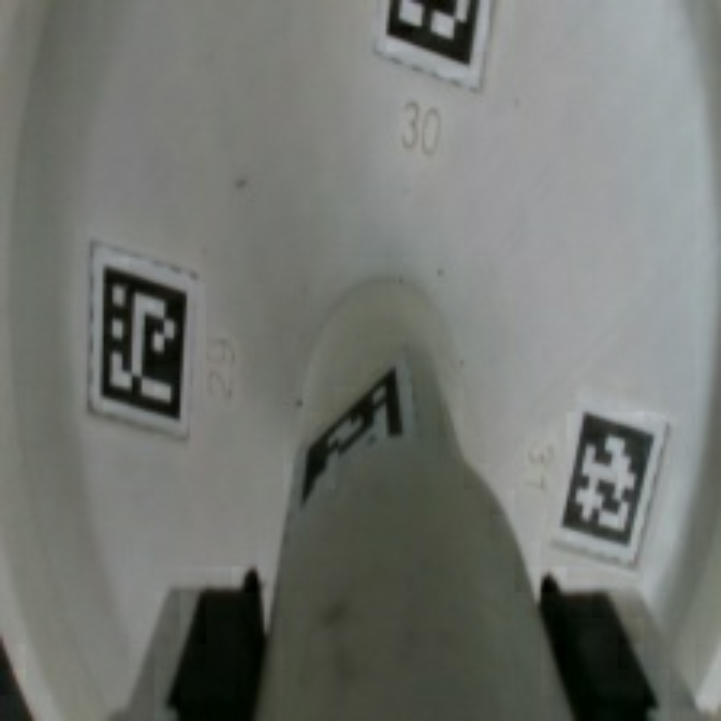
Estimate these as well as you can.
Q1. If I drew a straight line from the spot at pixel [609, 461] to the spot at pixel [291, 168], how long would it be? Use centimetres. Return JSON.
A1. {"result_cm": 9.5}

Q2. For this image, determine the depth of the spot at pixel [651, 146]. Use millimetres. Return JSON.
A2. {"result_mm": 122}

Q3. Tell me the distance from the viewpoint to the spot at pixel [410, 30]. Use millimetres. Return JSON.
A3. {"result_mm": 116}

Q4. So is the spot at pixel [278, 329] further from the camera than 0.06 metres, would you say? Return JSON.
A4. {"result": true}

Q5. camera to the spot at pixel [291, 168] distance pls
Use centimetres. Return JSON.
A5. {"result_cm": 12.2}

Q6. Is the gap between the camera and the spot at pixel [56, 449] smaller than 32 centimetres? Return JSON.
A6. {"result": true}

